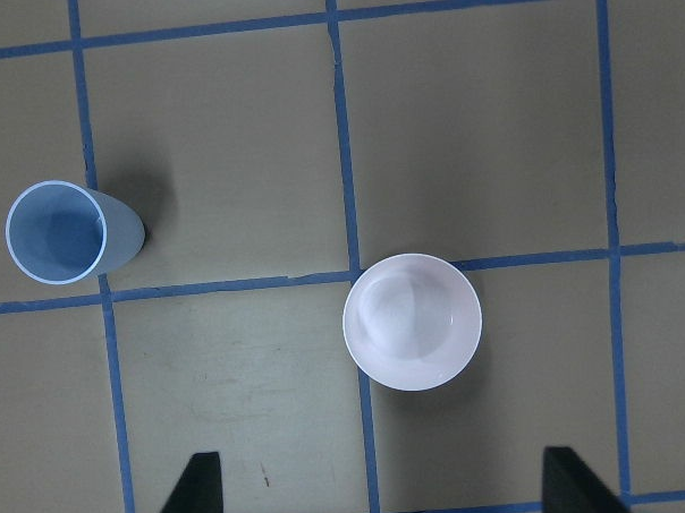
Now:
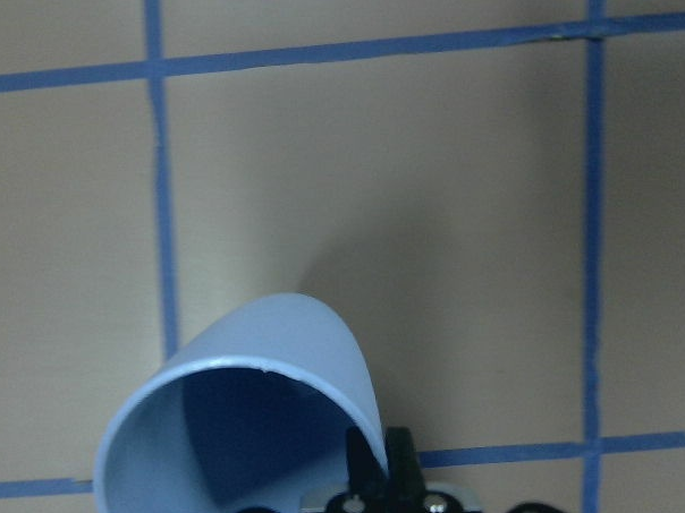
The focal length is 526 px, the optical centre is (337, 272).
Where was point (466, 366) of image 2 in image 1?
[532, 200]
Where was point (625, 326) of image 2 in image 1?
[633, 171]
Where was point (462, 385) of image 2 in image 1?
[529, 213]
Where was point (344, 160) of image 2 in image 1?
[453, 70]
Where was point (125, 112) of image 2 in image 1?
[314, 43]
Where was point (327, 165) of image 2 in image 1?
[442, 73]
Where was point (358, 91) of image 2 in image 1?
[462, 26]
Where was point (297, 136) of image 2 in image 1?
[423, 55]
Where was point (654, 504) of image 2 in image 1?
[656, 288]
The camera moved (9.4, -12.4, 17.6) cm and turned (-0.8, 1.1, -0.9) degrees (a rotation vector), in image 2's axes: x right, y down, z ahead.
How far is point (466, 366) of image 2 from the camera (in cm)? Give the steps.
Same point in image 1: (532, 200)
Lens distortion: small
Corrected for the turn = (532, 200) rotated by (0.8, -1.1, 0.9) degrees = (522, 196)
Shift in y = 196 - 366 = -170 px
Pixels from centre = 196 - 272 = -76 px
Depth = (focal length * move down - pixels from centre * move ahead) / shift = (526 * (-12.4) - (-76) * 17.6) / (-170) = (-6522.4 - (-1337.6)) / (-170) = -5184.8 / (-170) = 30.5 cm
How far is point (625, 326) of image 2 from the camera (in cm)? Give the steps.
Same point in image 1: (633, 171)
Lens distortion: small
Corrected for the turn = (633, 171) rotated by (0.8, -1.1, 0.9) degrees = (622, 169)
Shift in y = 169 - 326 = -157 px
Pixels from centre = 169 - 272 = -103 px
Depth = (focal length * move down - pixels from centre * move ahead) / shift = (526 * (-12.4) - (-103) * 17.6) / (-157) = (-6522.4 - (-1812.8)) / (-157) = -4709.6 / (-157) = 30.0 cm
